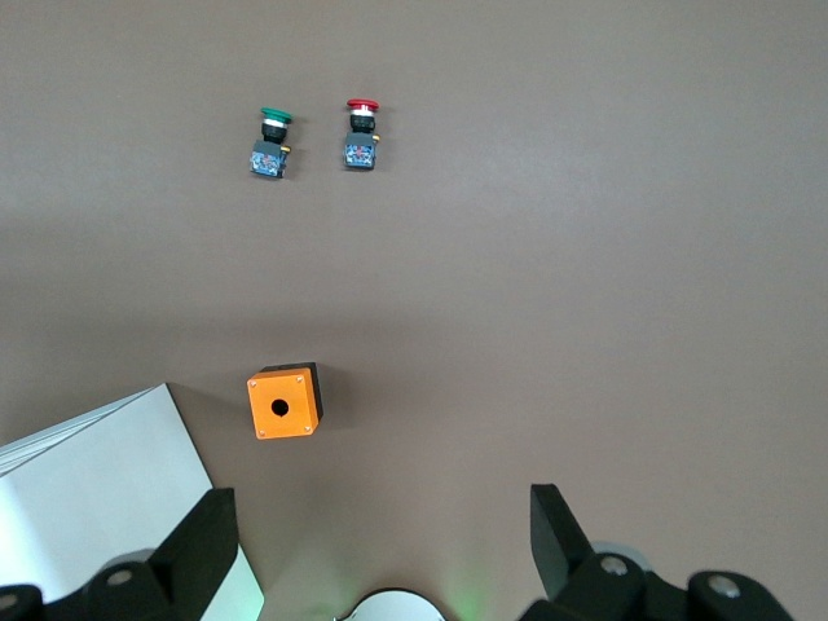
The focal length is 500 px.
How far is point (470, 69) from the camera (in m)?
0.605
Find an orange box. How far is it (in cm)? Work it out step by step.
Pixel: (286, 400)
Edges: (280, 366), (290, 436)
Size in the image = √((290 - 280)² + (436 - 366)²) = 71 px
True size ≈ 8.9 cm
Distance = focal length · true size / size in the image = 500 · 8.9 / 71 = 62.7 cm
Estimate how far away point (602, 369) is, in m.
0.658
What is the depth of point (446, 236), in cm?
64.0
